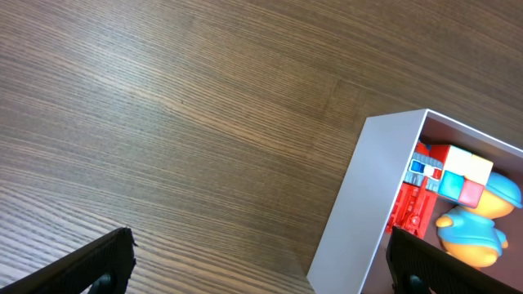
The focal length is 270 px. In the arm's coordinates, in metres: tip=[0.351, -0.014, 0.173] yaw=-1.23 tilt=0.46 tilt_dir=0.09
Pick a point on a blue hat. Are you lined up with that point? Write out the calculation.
Blue hat: pixel (500, 186)
Where the gripper would land: (239, 178)
Gap right in the image ≈ 0.261 m
Gap up in the image ≈ -0.004 m
Image right, in the arm's axes = (cos(yaw), sin(yaw)) = (cos(-1.23), sin(-1.23)) = (0.334, -0.942)
Image up, in the arm's axes = (-sin(yaw), cos(yaw)) = (0.942, 0.334)
Move = gap right * image right + gap up * image up = 0.261 * (0.334, -0.942) + (-0.004) * (0.942, 0.334) = (0.083, -0.247) m
Goal = tip + move = (0.351, -0.014) + (0.083, -0.247) = (0.434, -0.261) m
Distance to move = sqrt(0.083^2 + (-0.247)^2) = 0.261 m
Lined up (within 0.02 m)? 0.261 >= 0.02, so no
